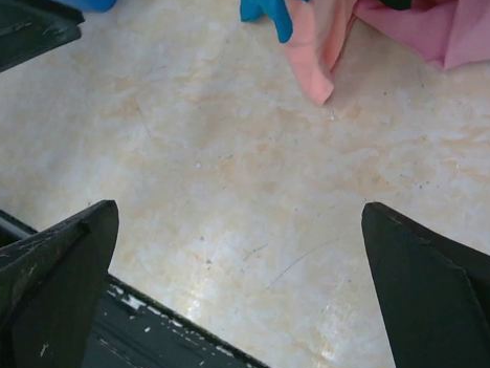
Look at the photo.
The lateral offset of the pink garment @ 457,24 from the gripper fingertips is 7.4 inches to the right.
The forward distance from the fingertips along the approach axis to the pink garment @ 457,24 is 9.3 inches.
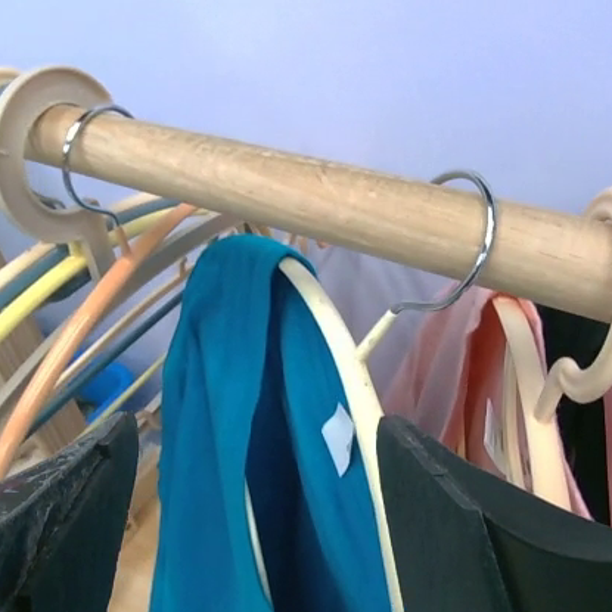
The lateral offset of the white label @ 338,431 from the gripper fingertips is 1.3 inches to the right.
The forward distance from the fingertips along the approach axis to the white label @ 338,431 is 2.2 inches.
